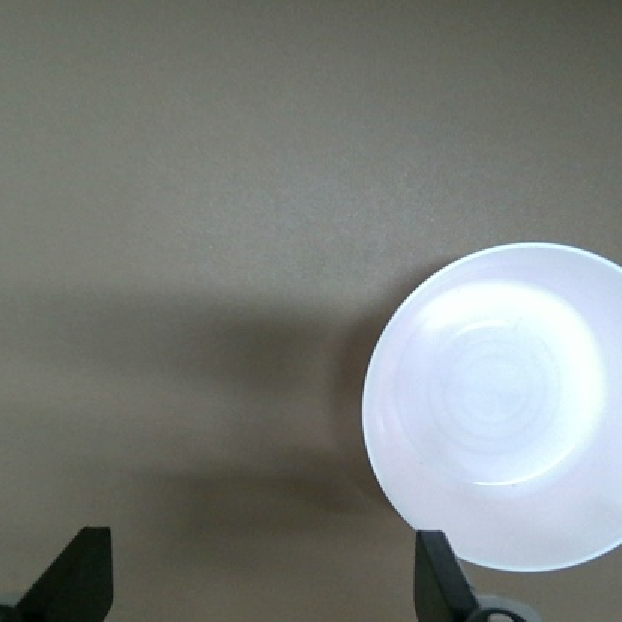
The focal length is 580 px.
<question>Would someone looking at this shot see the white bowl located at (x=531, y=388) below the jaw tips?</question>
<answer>no</answer>
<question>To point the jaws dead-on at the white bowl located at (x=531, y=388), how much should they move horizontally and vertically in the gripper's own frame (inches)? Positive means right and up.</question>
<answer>4.2, 1.1</answer>
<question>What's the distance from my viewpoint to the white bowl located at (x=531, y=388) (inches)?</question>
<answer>9.7</answer>
